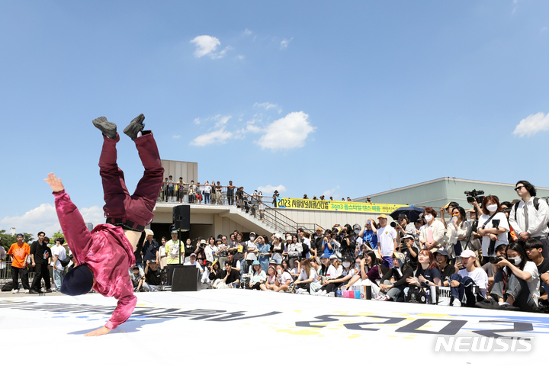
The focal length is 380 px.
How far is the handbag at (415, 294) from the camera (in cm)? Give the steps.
Edge pixels: (405, 296), (426, 296)
Actual size ≈ 31.5 cm
Apparent size = 426 − 405 = 21 px
Distance = focal length × actual size / apparent size = 380 × 31.5 / 21 = 570.0 cm
